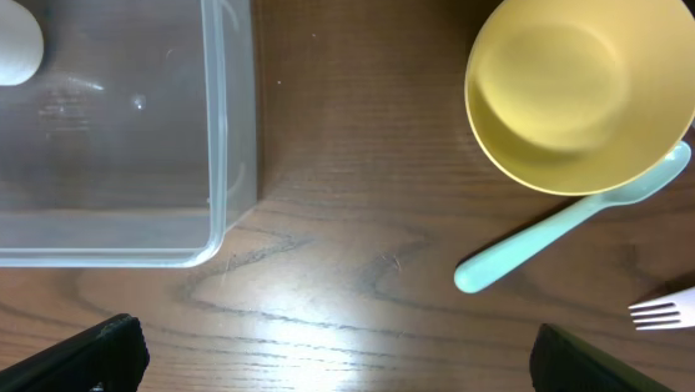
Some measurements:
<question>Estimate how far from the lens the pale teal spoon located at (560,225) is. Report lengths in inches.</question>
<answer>10.5</answer>
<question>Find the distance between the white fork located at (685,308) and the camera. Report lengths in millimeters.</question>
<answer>265</answer>
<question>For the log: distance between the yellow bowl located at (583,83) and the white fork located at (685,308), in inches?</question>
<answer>6.3</answer>
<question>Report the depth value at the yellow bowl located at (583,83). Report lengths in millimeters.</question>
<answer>258</answer>
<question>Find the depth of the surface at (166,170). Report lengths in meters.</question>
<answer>0.288</answer>
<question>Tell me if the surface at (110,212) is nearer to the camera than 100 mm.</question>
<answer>no</answer>
